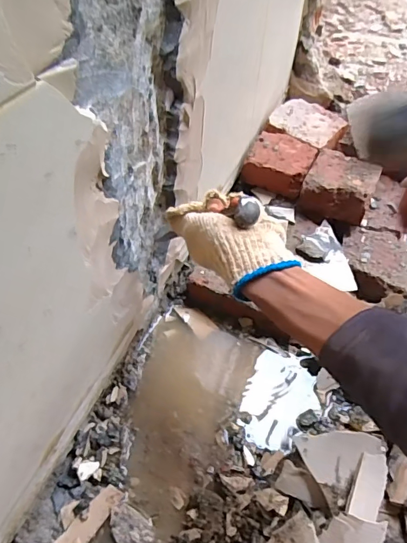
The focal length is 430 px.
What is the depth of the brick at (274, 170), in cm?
72.6
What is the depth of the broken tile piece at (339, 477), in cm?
43.1
